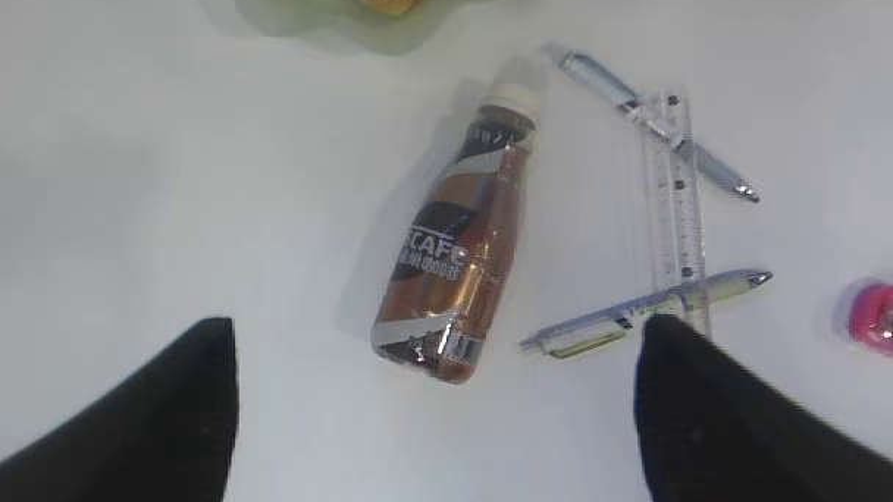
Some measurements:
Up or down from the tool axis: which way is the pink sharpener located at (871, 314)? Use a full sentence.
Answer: In the gripper frame, pointing straight at the pink sharpener located at (871, 314) requires the gripper to move down.
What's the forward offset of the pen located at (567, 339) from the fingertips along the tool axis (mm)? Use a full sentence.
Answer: The approach depth from the fingertips to the pen located at (567, 339) is about 248mm.
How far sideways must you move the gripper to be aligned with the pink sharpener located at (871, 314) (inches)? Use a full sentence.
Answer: Relative to the jaws, the side-to-side position of the pink sharpener located at (871, 314) is 9.6in right.
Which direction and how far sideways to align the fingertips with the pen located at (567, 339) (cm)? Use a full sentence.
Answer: The lateral shift required before the jaws line up with the pen located at (567, 339) is 7.7cm right.
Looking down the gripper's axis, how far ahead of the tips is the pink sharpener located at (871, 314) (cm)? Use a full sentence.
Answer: Depth-wise, along the approach, the pink sharpener located at (871, 314) lies in front of the fingers by 24.9cm.
